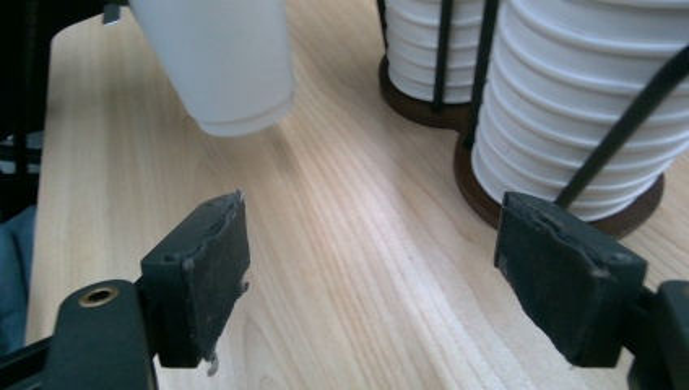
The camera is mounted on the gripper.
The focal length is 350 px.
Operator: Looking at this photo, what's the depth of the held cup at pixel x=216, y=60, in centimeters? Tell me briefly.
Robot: In camera coordinates, the held cup at pixel x=216, y=60 has a depth of 16.3 cm.
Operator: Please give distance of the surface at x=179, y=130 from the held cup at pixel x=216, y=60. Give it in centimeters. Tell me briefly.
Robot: From the surface at x=179, y=130 to the held cup at pixel x=216, y=60 it is 14.3 cm.
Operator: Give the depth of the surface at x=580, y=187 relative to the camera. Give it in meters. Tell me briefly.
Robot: The surface at x=580, y=187 has a depth from the camera of 0.142 m.
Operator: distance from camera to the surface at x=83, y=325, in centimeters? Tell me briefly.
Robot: In this image, the depth of the surface at x=83, y=325 is roughly 5.5 cm.
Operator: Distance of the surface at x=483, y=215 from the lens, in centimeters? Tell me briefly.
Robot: The estimated depth of the surface at x=483, y=215 from the camera is 19.6 cm.
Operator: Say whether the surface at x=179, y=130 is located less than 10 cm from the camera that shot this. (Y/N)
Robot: N
